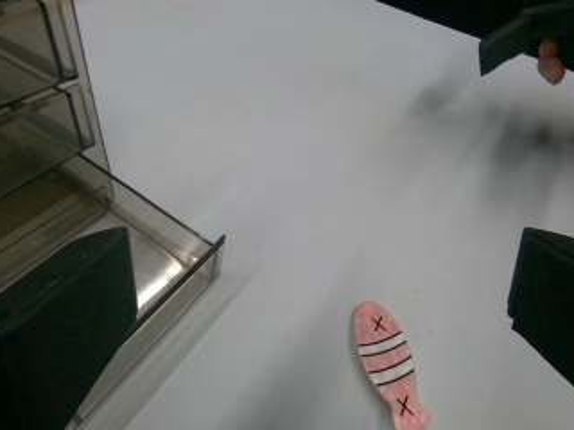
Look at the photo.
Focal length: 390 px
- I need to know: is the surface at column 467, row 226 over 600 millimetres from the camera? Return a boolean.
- False
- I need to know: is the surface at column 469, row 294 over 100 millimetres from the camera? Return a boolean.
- True
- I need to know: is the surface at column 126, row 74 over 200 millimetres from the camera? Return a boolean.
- True
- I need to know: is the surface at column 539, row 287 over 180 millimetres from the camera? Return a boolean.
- False
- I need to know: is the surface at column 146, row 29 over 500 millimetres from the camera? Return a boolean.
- False
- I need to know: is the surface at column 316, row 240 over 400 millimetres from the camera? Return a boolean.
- False
